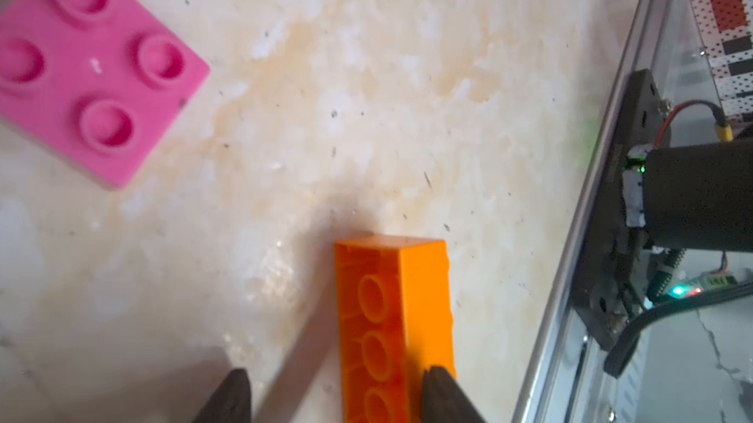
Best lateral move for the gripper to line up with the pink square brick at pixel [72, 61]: left.
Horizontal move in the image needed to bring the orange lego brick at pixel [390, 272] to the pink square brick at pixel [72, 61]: left.
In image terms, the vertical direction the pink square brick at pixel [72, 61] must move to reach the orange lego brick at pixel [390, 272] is down.
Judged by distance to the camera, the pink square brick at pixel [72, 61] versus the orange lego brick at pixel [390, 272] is closer.
